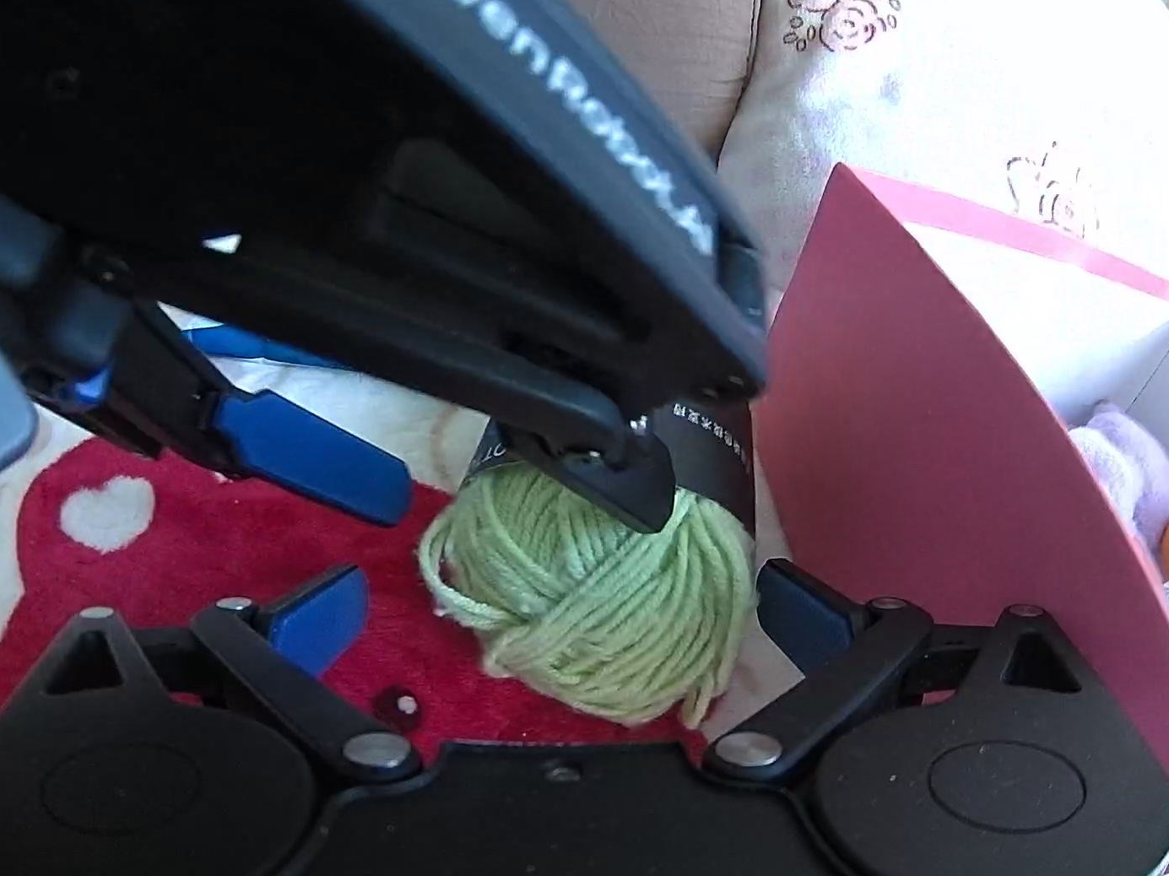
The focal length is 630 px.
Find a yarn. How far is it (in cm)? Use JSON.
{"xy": [609, 603], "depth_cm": 12.3}
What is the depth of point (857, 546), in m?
0.158
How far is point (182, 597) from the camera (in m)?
0.153
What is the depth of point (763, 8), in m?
0.275
